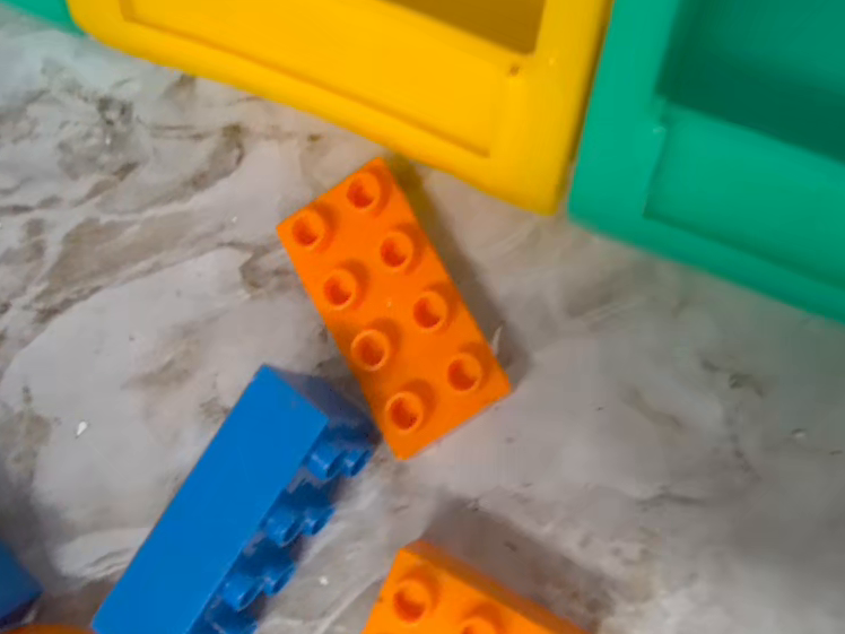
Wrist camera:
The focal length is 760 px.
**Question:** What is the true length of the orange lego at pixel (402, 324), not its size in pixels, in inches?
**Answer:** It measures roughly 2.5 inches.

**Question:** Quick one: depth of the orange lego at pixel (402, 324), in inches?
**Answer:** Roughly 7.2 inches from the viewpoint.

**Question:** i wonder if the orange lego at pixel (402, 324) is wider than 2.3 inches
Reply YES or NO.
**Answer:** NO

